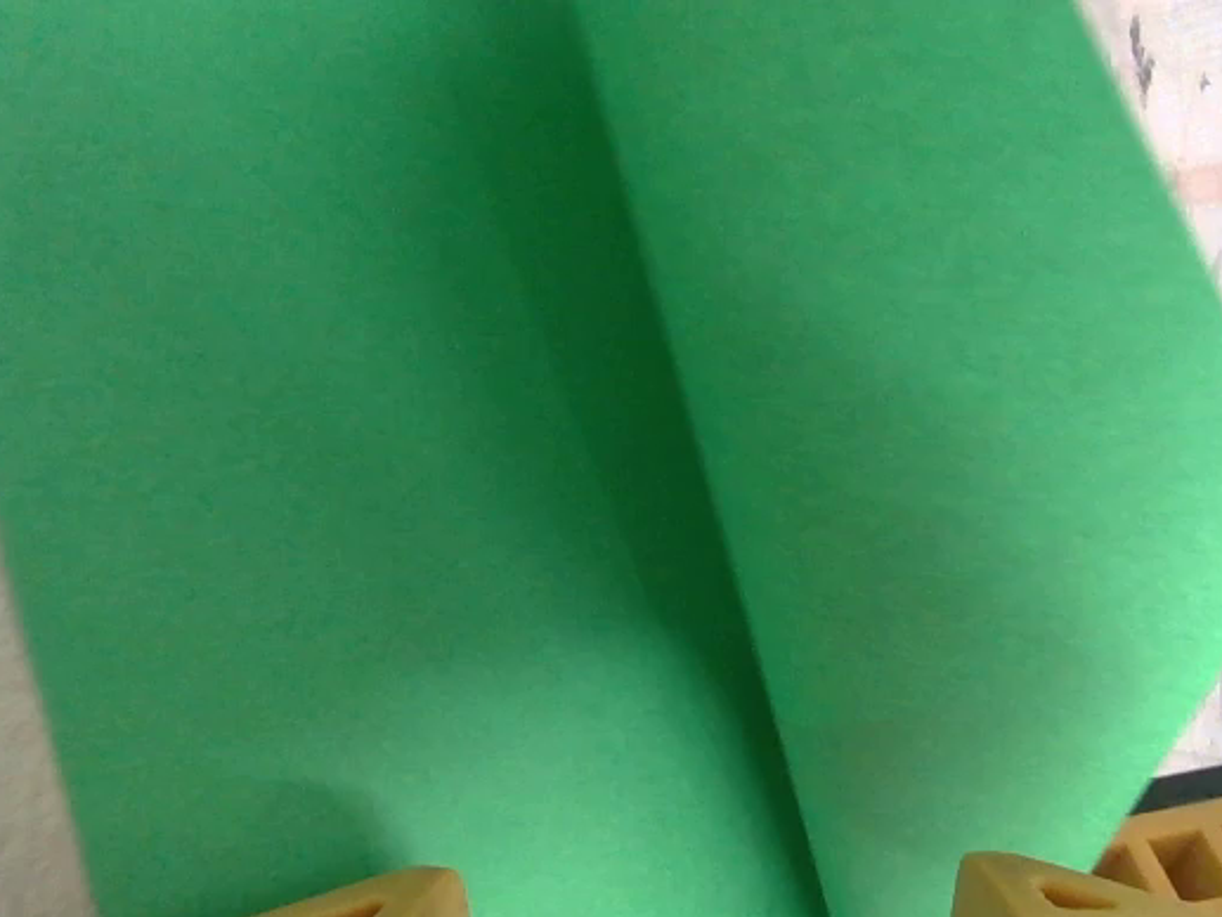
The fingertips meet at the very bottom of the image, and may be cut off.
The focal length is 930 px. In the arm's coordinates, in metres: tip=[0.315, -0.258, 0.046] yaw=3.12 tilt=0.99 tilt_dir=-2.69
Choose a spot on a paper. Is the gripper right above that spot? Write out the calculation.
Paper: pixel (317, 341)
Spot straight below the gripper: (516, 837)
Error right in the picture ≈ -0.025 m
Error up in the picture ≈ 0.055 m
Picture right, in the arm's axes = (cos(yaw), sin(yaw)) = (cos(3.12), sin(3.12)) = (-1.000, 0.022)
Picture up, in the arm's axes = (-sin(yaw), cos(yaw)) = (-0.022, -1.000)
Move = error right × picture right + error up × picture up = -0.025 × (-1.000, 0.022) + 0.055 × (-0.022, -1.000) = (0.024, -0.056) m
Goal = tip + move = (0.315, -0.258) + (0.024, -0.056) = (0.339, -0.314) m
Length of the move = √(0.024² + (-0.056)²) = 0.061 m
Lined up (within 0.02 m)? 0.061 ≥ 0.02, so no
